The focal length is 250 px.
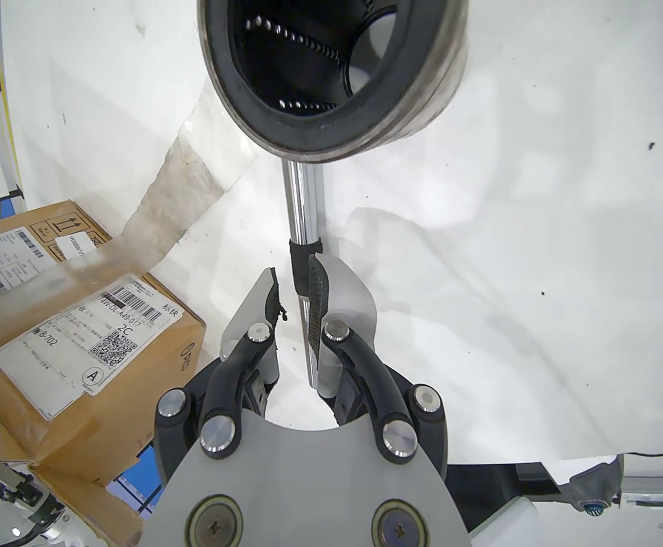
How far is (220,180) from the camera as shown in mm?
172

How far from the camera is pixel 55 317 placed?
0.224 metres

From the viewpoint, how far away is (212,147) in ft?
0.526

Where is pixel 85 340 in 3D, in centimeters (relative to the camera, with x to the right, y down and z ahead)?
(-20.4, 6.4, 22.4)

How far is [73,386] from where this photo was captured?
0.202 meters

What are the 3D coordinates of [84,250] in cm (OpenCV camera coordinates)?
(-24.9, -2.1, 27.2)

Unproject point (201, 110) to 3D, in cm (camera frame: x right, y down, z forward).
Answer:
(-6.7, -9.8, 15.0)

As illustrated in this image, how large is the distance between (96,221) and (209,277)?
180mm

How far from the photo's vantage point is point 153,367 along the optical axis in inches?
9.23

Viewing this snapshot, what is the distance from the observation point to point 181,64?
0.465ft

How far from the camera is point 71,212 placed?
0.947 ft

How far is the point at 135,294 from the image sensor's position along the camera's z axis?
0.868 feet

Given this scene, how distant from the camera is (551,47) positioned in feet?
0.244
